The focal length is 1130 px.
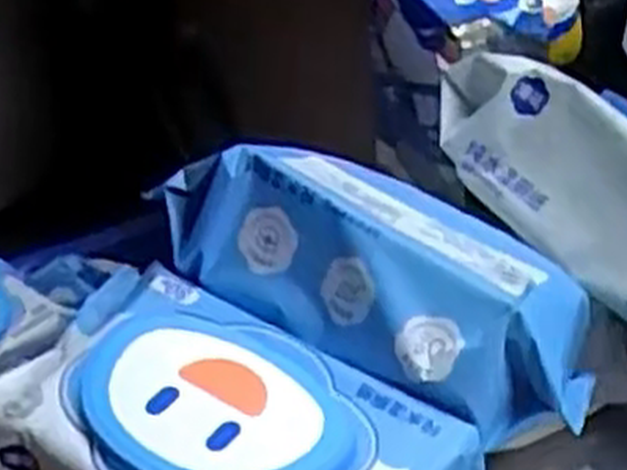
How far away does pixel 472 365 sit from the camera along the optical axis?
0.409 metres

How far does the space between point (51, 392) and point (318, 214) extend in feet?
0.399

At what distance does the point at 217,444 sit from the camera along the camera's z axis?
397mm

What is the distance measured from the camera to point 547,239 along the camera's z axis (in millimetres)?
471

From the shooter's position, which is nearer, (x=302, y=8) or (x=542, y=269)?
(x=542, y=269)

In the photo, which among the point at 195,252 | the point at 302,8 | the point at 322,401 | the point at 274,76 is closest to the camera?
the point at 322,401

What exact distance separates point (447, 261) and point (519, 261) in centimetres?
2.9

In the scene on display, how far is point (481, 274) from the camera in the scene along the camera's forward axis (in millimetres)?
431

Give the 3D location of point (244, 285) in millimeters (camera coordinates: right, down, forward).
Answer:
(-28, 21, 461)

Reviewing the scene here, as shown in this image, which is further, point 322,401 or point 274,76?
point 274,76

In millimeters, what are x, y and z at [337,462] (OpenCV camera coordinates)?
(8, 80, 392)

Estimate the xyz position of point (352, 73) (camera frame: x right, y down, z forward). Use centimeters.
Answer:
(4.1, -16.4, 115.4)

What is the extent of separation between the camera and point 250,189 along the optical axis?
0.458 m

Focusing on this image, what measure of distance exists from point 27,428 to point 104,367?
3.5 centimetres

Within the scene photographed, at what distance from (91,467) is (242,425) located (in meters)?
0.055

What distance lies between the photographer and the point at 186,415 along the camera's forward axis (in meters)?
0.406

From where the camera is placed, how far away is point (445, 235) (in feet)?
1.499

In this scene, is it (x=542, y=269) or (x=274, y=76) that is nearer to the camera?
(x=542, y=269)

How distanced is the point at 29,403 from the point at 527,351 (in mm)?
186

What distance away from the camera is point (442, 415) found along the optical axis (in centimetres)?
40.9

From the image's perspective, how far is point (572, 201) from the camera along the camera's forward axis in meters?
0.471

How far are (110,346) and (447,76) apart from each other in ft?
0.627

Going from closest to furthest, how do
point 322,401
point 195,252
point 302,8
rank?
point 322,401
point 195,252
point 302,8
